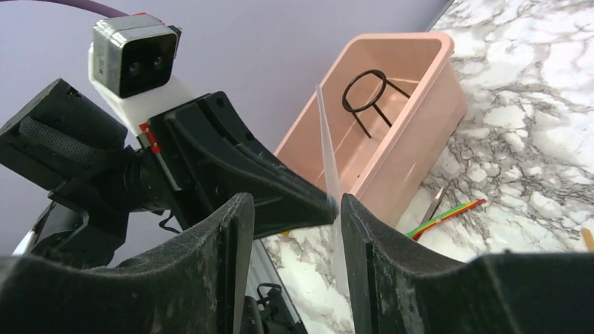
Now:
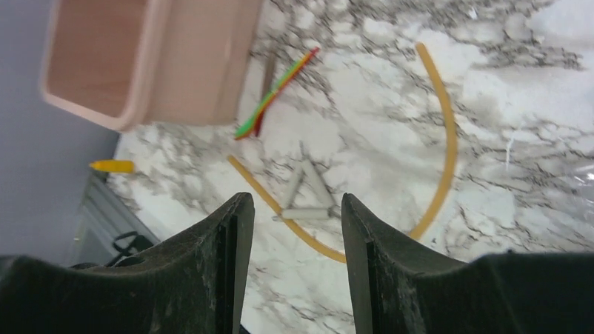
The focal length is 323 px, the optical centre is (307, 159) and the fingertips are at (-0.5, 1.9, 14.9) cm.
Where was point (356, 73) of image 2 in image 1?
[517, 232]
